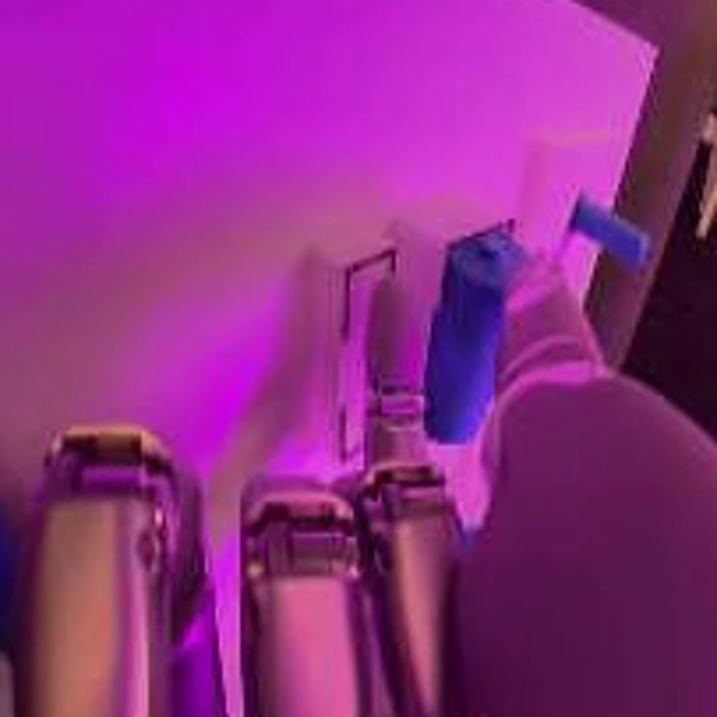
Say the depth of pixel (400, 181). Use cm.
14.2
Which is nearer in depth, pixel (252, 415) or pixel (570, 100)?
pixel (252, 415)
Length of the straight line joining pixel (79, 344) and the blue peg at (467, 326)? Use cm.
10.6
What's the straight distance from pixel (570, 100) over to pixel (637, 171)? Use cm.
18.2
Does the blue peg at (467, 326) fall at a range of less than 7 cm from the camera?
no
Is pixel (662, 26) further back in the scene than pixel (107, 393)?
yes
